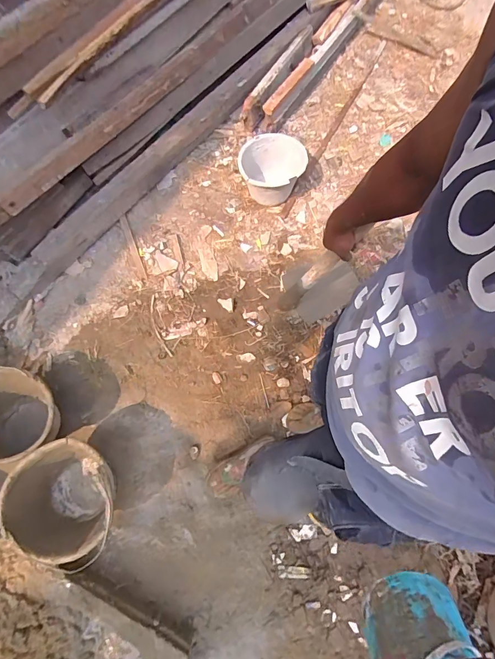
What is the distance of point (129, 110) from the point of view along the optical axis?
4.712 feet

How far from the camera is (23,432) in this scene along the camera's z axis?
4.449 ft

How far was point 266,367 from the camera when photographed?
1.422 m

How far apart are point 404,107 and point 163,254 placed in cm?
160.1

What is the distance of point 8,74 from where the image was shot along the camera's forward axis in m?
1.259

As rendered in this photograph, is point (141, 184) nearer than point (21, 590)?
No

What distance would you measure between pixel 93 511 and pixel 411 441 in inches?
46.54

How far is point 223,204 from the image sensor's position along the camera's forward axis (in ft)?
5.403

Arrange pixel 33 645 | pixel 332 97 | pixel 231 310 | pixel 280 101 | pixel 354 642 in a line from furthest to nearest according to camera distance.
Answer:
pixel 332 97, pixel 280 101, pixel 231 310, pixel 354 642, pixel 33 645

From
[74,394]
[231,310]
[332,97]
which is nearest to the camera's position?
[74,394]

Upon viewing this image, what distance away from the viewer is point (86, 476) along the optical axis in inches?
49.64

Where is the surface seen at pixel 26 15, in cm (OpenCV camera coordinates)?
(-75.3, -107.5, 123.0)

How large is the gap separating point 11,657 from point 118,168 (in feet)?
5.053

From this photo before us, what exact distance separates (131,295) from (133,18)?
1.061 metres

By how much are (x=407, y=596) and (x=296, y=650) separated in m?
0.677

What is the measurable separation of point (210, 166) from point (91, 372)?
3.478 ft

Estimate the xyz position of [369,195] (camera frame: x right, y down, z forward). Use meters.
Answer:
(0.192, -0.211, 0.565)

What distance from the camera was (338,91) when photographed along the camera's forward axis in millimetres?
1973

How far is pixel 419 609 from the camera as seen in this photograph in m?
0.646

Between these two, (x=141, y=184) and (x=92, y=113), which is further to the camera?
(x=141, y=184)

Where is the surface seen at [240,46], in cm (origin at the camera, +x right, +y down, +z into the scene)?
(-3.2, -138.3, 173.1)

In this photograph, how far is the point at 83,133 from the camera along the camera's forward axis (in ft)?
4.448

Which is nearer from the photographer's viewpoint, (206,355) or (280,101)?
(206,355)
